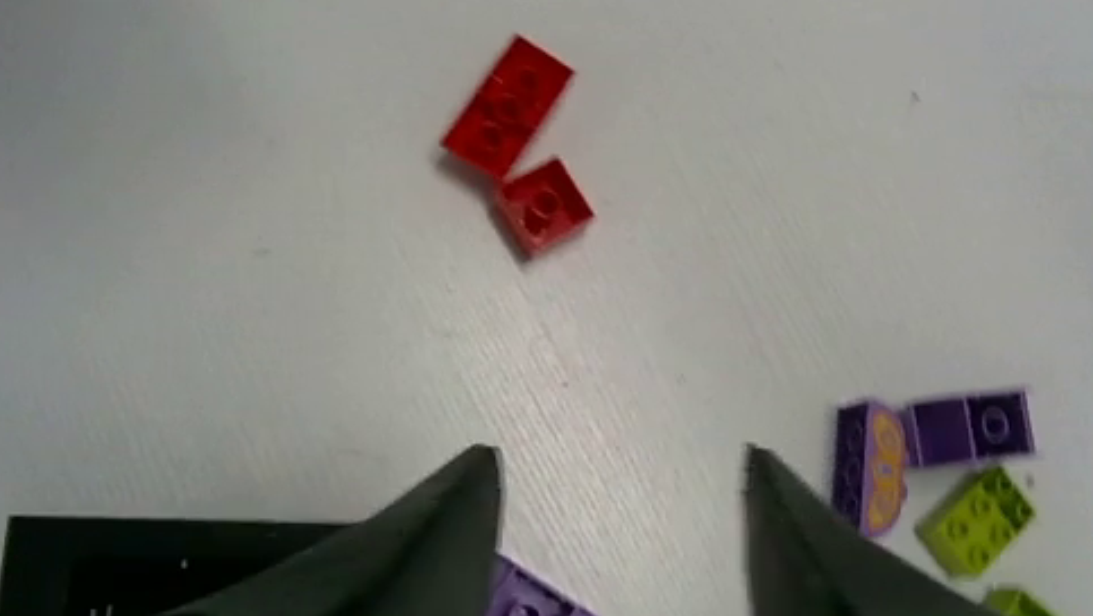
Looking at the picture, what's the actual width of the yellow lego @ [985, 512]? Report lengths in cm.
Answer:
3.5
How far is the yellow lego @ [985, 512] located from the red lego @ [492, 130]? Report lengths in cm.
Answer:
28.4
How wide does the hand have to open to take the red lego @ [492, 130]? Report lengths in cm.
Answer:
3.0
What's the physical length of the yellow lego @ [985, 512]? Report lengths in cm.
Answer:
5.1
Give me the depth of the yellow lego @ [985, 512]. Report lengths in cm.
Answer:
41.4
